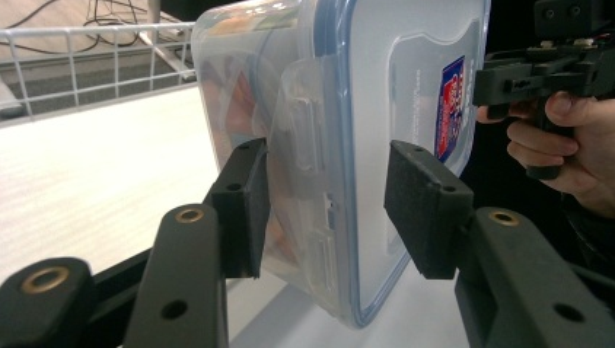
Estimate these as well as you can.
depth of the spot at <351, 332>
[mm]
That's 382 mm.
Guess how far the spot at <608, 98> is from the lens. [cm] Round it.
I'd say 22 cm.
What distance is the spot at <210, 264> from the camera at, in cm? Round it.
Looks like 6 cm.
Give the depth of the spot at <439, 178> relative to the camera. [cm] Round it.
9 cm or so.
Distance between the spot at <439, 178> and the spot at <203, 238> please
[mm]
About 62 mm.
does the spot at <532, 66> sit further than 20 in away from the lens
no
